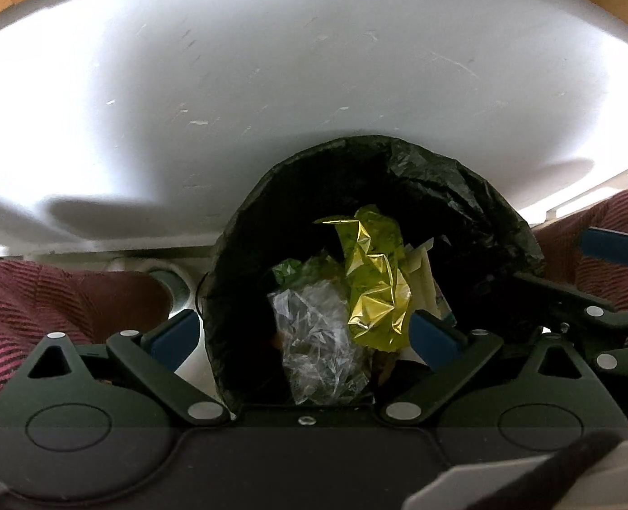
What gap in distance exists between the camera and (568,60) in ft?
0.490

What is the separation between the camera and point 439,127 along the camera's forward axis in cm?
23.8

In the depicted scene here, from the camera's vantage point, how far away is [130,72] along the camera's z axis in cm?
15.3

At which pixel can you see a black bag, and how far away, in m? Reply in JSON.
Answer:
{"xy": [466, 199], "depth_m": 0.247}

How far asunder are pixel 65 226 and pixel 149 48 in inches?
14.54

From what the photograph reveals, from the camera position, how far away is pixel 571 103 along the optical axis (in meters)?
0.195

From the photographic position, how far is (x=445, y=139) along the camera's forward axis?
0.255 metres

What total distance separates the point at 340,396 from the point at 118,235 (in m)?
0.383

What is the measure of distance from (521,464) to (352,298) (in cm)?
20.3

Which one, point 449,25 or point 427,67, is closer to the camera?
point 449,25

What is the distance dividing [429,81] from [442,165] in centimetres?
7.4

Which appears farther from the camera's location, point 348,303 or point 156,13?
point 348,303

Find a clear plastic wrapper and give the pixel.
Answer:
[313,344]

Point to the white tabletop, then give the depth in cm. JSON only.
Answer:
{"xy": [308, 81], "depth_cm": 18.4}

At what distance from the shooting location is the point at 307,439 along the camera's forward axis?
0.175 ft

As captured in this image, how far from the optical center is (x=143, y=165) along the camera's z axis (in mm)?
259

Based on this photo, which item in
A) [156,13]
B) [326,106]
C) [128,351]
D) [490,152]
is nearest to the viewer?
[128,351]

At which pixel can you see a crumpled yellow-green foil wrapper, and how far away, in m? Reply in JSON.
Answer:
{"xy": [377, 289], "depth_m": 0.233}

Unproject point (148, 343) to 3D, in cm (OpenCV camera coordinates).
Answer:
(-5.1, 2.9, 9.5)

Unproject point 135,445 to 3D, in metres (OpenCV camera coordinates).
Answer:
(-0.031, 0.034, 0.046)

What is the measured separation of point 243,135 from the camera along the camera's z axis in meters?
0.236
